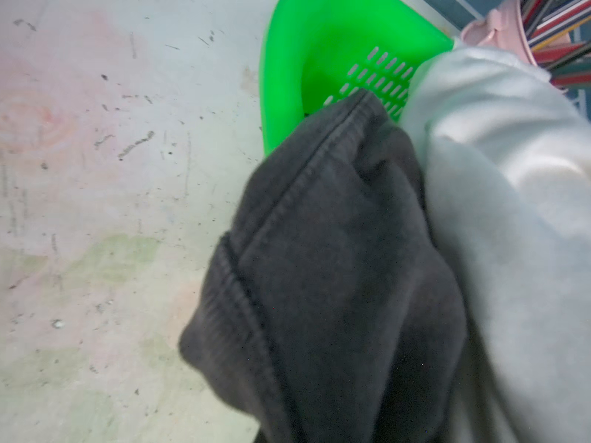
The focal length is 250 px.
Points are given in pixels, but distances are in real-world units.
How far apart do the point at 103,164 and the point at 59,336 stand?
0.100 metres

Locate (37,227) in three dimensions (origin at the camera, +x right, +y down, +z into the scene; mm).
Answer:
(-150, 4, 157)

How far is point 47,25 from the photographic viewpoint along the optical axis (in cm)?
17.4

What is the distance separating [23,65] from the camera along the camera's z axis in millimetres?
167

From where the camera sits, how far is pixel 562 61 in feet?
0.613

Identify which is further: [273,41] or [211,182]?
[211,182]

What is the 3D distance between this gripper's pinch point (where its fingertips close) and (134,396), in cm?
13.7

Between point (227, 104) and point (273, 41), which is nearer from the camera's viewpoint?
point (273, 41)

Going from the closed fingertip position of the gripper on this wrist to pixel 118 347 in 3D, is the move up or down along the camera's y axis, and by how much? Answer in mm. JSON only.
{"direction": "down", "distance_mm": 20}

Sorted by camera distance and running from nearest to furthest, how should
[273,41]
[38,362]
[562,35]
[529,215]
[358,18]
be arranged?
[529,215] < [273,41] < [358,18] < [38,362] < [562,35]

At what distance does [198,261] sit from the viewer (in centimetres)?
18.6

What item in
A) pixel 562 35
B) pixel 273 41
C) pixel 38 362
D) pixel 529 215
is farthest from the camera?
pixel 562 35

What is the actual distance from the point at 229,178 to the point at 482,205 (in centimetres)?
17.3

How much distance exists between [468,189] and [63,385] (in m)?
0.223

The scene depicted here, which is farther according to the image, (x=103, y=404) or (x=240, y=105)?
(x=240, y=105)

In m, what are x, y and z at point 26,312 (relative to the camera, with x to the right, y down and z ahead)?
(-0.150, 0.048, 0.150)

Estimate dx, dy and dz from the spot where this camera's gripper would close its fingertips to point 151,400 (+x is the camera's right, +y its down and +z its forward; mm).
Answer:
(-98, 54, 72)

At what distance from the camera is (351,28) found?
0.120m

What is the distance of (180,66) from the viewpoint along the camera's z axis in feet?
0.660

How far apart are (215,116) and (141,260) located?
114mm

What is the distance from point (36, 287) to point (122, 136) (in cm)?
9.8

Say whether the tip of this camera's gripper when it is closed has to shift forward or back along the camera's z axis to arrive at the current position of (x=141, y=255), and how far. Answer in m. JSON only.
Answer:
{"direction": "forward", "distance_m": 0.082}

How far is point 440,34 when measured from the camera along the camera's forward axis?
141 millimetres

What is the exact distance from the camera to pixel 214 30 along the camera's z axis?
8.48 inches

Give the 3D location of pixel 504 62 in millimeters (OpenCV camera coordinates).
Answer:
(105, -75, 120)

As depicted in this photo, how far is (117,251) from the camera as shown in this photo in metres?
0.169

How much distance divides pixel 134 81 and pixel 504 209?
0.747 ft
